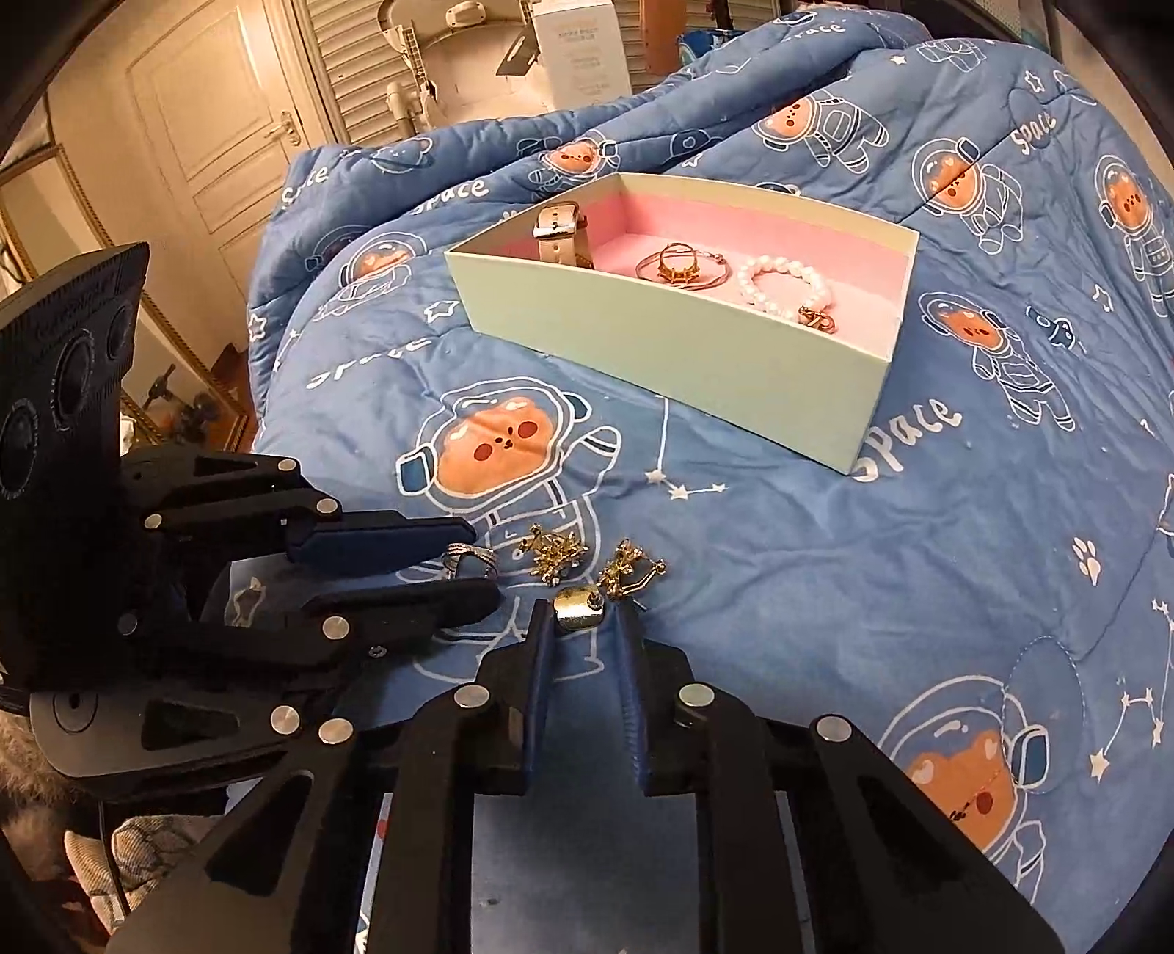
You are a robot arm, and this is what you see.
Operator: How wide is the small gold charm at column 625, row 561, so I know how far to open the claw in m? Use a full sentence.
Robot: The real width of the small gold charm at column 625, row 561 is roughly 0.012 meters.
Operator: How far would I have to move to get from the small gold charm at column 625, row 561 to the pink-lined jewelry box at column 789, row 382 in a straight line in m? Use a full sentence.
Robot: The Euclidean distance from the small gold charm at column 625, row 561 to the pink-lined jewelry box at column 789, row 382 measures 0.073 meters.
Operator: Looking at this photo, what's the depth of the small gold charm at column 625, row 561 in m? Use a full sentence.
Robot: From the lens, the small gold charm at column 625, row 561 is about 0.125 meters away.
Operator: Estimate the camera's range to the pink-lined jewelry box. Use m. Use a full sentence.
Robot: Looking through the camera, the pink-lined jewelry box is about 0.125 meters away.
